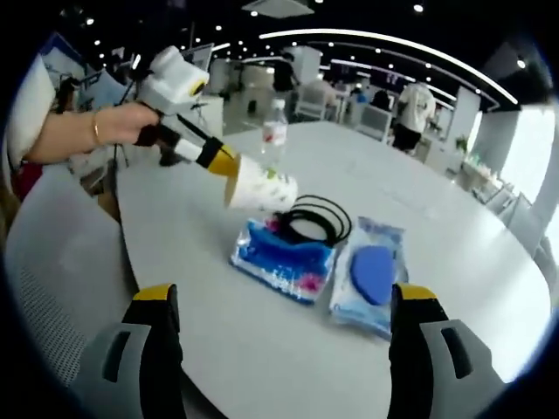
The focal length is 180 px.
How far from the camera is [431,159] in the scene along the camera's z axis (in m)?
2.125

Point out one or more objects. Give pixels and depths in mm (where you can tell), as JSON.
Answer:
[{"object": "clear water bottle", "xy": [273, 131]}, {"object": "blue snack pack", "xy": [281, 257], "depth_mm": 248}, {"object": "white round table", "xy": [262, 367]}, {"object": "coiled black cable", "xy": [320, 218]}, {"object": "grey chair", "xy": [48, 262]}, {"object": "blue wipes pack", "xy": [372, 276], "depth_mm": 234}]

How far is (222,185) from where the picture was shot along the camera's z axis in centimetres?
39.3

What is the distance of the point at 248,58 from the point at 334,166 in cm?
502.5

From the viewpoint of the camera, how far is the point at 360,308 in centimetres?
19.7

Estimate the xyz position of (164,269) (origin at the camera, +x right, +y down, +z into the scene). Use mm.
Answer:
(-169, 90, 215)

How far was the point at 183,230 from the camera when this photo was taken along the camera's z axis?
27.7cm

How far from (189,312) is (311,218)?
251mm

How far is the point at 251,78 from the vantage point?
3.733m

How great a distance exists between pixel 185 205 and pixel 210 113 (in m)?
1.773

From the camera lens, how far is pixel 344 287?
219 mm

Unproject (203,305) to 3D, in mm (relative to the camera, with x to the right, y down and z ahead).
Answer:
(-97, 121, 190)

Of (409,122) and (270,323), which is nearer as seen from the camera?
(270,323)

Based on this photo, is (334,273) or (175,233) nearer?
(334,273)

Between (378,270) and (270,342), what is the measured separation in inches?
7.28

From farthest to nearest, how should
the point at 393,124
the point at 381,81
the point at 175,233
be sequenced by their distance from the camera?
1. the point at 381,81
2. the point at 393,124
3. the point at 175,233

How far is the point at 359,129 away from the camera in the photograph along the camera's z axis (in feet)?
7.048

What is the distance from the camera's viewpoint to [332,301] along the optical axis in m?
0.195
